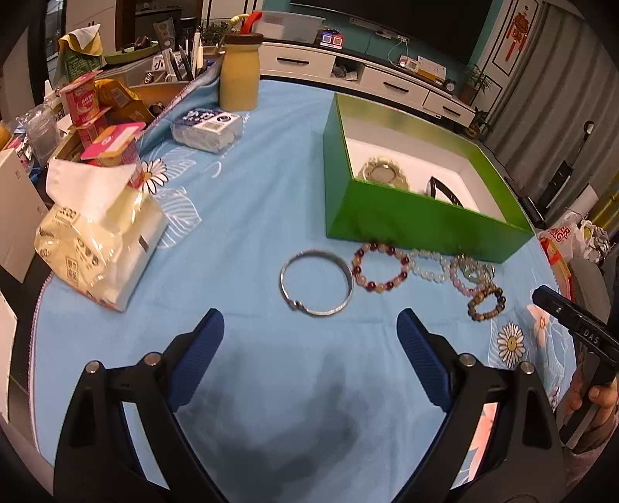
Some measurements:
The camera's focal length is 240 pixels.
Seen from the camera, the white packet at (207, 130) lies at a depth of 10 inches.
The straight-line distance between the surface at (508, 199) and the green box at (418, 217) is 8 inches.
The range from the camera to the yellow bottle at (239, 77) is 12 inches.
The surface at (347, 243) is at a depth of 9 inches.
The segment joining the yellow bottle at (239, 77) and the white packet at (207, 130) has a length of 5 inches.
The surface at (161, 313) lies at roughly 6 inches from the camera.
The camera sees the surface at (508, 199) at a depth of 10 inches.
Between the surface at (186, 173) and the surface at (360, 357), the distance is 10 inches.
